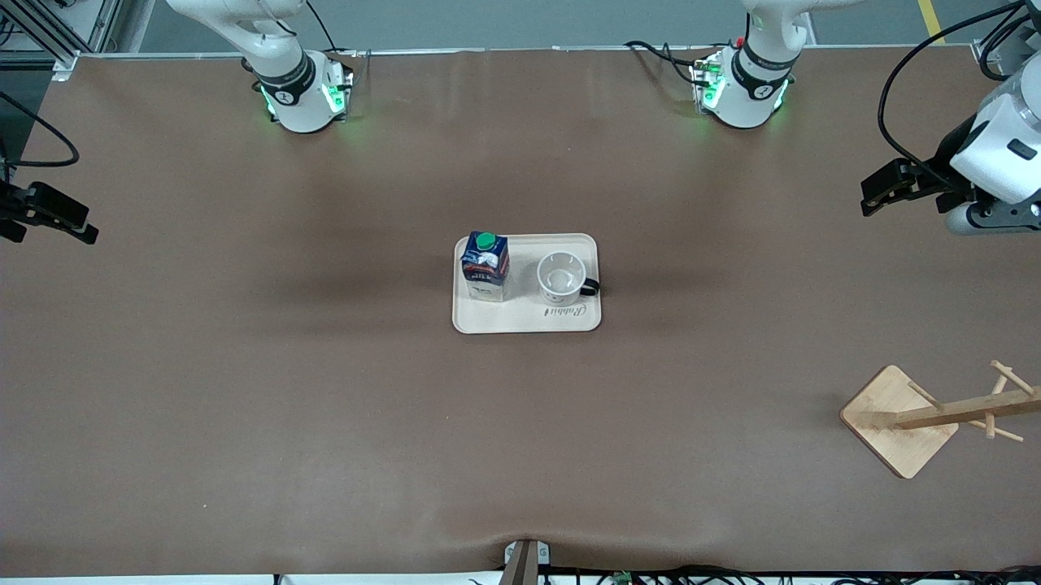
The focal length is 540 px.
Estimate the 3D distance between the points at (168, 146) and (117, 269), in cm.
32.1
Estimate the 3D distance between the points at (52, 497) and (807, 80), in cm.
184.4
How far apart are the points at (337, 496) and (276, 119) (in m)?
0.862
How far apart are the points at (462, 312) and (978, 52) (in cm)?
144.5
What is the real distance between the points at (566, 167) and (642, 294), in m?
0.344
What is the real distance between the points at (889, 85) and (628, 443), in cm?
109.3
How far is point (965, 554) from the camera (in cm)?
93.7
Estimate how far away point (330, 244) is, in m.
1.186
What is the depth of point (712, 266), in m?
1.142
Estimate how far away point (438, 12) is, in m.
2.469
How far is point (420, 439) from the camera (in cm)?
103.4
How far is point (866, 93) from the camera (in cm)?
130.0
